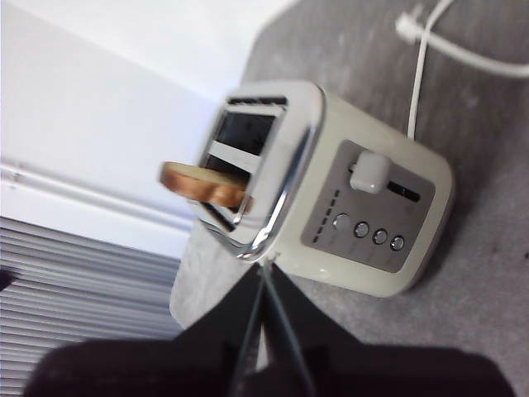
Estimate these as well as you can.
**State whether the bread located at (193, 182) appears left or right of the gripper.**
My answer: left.

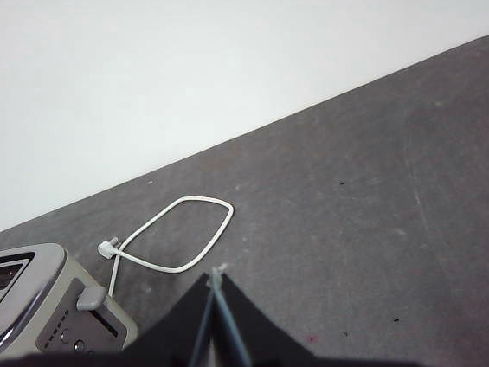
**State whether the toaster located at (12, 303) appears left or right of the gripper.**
My answer: left.

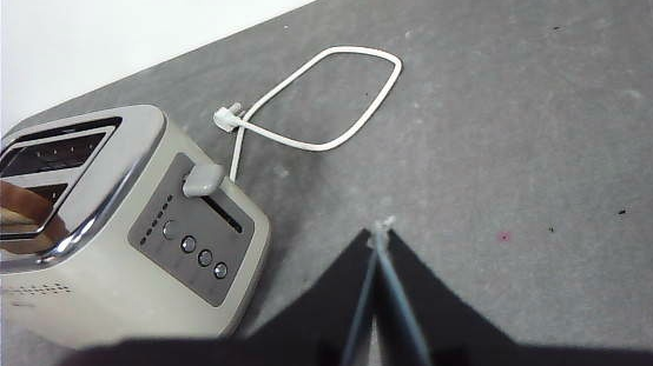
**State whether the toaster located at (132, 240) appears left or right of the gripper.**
My answer: left.

